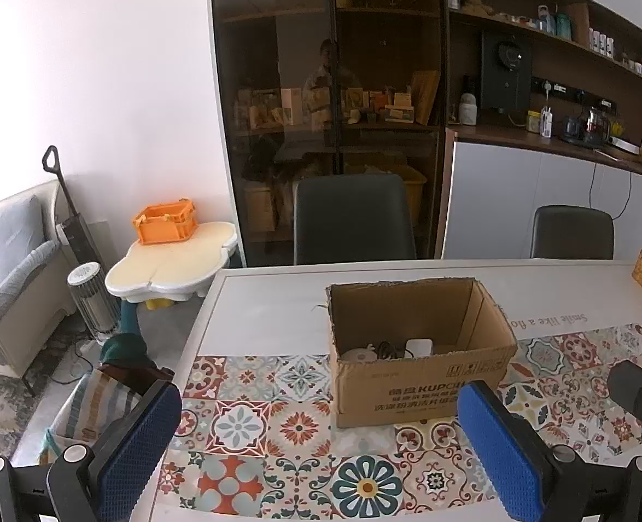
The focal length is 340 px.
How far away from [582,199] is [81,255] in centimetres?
249.8

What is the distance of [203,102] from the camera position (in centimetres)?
141.7

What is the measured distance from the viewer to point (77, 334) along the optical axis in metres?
1.65

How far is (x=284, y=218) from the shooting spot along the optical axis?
1494 millimetres

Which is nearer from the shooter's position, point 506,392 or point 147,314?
point 506,392

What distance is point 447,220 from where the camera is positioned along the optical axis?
1228 mm

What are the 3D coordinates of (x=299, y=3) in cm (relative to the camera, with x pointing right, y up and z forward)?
(-7.4, 91.6, 93.0)

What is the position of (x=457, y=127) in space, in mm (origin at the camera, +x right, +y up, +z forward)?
(526, 525, 1159)

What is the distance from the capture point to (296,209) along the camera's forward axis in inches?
41.68

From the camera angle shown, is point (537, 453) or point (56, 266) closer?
point (537, 453)

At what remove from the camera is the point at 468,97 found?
3.943 ft

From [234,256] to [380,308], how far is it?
1.17 meters

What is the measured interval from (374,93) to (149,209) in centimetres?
124.2

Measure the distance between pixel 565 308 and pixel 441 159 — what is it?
0.78 metres

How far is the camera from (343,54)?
47.49 inches

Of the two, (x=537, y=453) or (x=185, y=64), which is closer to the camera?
(x=537, y=453)

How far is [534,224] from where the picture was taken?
802 mm
